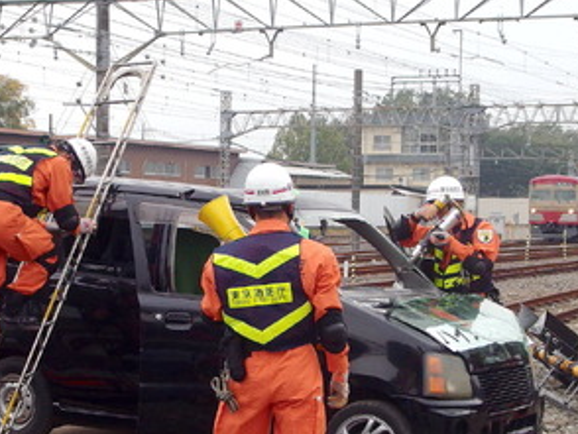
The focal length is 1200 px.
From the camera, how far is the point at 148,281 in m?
7.57

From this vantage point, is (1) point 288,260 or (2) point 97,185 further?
(2) point 97,185

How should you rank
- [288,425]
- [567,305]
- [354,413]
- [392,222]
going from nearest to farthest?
[288,425], [354,413], [392,222], [567,305]

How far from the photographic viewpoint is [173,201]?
7755 millimetres

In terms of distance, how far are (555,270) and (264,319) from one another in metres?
28.6

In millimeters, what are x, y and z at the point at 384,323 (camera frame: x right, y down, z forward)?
(568, 633, 7158)

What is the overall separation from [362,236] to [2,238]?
2.68 m

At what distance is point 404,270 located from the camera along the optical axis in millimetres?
8708

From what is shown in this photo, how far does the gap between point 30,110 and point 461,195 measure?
2740 inches

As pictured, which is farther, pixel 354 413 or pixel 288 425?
pixel 354 413

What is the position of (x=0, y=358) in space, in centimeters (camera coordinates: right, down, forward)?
(-192, 94, 797)

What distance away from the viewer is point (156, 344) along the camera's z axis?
7.39 m

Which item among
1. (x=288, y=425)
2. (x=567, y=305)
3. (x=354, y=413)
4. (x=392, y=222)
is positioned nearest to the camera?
(x=288, y=425)

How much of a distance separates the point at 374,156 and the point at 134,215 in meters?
71.9

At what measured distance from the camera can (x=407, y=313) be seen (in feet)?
24.3

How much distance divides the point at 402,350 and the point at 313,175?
4993 centimetres

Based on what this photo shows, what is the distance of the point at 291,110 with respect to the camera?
45501 mm

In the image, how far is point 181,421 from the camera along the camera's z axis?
290 inches

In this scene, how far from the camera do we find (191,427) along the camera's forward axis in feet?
24.2

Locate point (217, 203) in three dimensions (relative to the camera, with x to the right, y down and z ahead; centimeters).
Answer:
(-41, -8, 696)

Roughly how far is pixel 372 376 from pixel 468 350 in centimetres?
59

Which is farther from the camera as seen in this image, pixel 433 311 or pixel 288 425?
pixel 433 311

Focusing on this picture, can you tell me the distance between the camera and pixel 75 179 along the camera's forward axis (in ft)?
26.5
